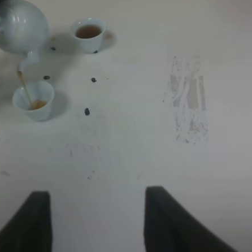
1. from the fingertips, is the teacup at (34,98) under 18 cm away
Answer yes or no.
No
2. How far should I advance the hand so its fingertips are level with the blue porcelain teapot at (17,25)? (Unit: cm) Digits only.
31.2
3. In the wrist view, how should the gripper be shifted to sit in line with the blue porcelain teapot at (17,25)? (Unit: cm)
left by 7.9, up by 2.2
